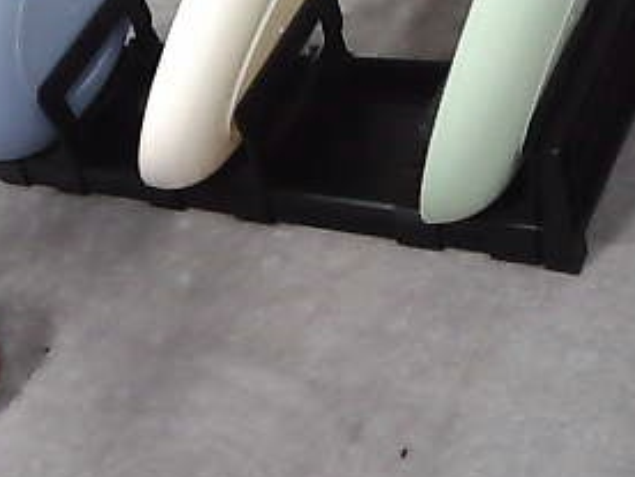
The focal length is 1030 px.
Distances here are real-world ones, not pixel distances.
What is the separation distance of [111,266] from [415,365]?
0.195m

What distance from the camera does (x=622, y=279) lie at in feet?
1.563

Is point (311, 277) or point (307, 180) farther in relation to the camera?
point (307, 180)

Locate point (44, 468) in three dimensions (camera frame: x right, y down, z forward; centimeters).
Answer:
(-13.5, 11.4, 49.6)

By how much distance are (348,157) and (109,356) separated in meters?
0.167

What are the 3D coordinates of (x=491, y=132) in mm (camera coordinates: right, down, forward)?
(64, -39, 401)

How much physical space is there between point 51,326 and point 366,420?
0.198m

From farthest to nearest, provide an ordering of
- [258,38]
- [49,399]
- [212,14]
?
[49,399] → [258,38] → [212,14]

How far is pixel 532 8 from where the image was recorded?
1.231 ft

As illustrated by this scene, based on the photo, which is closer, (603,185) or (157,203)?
(603,185)

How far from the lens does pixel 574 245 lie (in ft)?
1.559

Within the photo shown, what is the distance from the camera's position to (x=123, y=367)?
52.6 cm

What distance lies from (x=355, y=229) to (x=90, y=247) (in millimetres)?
162

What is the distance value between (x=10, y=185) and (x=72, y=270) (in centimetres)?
10.4

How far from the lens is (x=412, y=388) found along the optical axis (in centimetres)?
46.8

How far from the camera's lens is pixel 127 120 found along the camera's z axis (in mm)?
640

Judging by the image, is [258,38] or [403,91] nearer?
[258,38]

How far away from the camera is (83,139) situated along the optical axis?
0.622 metres

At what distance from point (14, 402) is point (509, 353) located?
10.03 inches

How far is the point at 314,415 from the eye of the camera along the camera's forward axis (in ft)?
1.552

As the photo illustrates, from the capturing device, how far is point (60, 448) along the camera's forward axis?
502mm

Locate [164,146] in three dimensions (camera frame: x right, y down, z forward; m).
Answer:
(-0.070, -0.042, 0.477)

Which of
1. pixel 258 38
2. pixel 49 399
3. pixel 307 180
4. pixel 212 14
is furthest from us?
pixel 307 180
